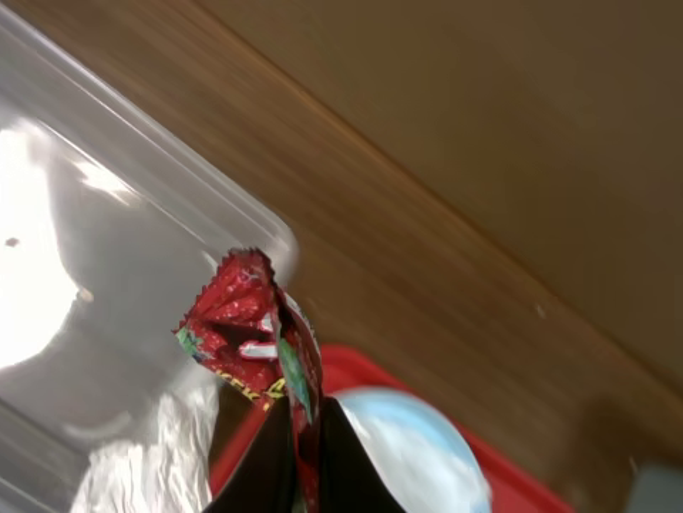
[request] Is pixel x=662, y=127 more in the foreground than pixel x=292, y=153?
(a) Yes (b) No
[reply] (a)
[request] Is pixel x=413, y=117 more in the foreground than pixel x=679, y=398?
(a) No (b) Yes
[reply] (b)
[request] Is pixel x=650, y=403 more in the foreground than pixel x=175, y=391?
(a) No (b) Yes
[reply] (a)
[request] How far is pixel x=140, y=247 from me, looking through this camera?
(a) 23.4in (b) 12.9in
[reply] (b)
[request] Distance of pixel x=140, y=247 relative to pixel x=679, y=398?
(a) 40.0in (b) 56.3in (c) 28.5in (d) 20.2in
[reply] (d)
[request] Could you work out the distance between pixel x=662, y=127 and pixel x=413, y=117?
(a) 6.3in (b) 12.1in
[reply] (a)
